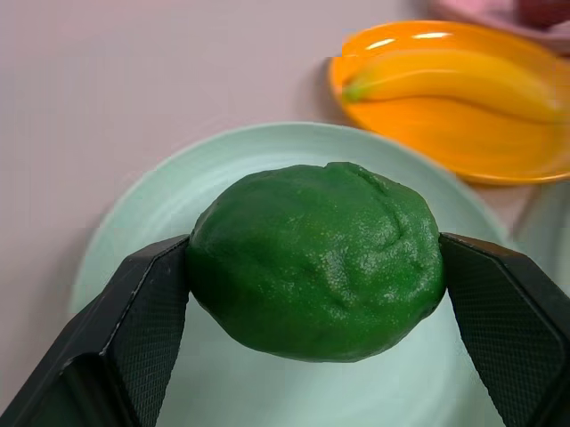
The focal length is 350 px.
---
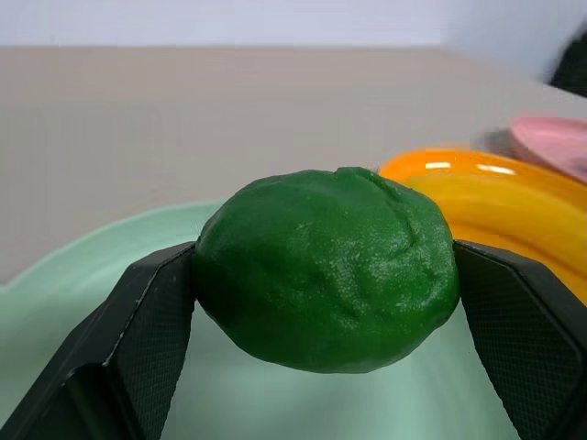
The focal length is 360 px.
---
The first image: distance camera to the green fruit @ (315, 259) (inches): 3
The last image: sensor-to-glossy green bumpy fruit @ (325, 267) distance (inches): 3
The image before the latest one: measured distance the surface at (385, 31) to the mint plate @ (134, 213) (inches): 10
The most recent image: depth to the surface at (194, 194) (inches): 9
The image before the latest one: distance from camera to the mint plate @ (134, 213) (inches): 7
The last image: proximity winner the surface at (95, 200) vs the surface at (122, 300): surface at (122, 300)
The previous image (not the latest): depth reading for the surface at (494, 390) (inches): 3
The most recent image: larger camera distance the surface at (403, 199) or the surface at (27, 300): surface at (27, 300)
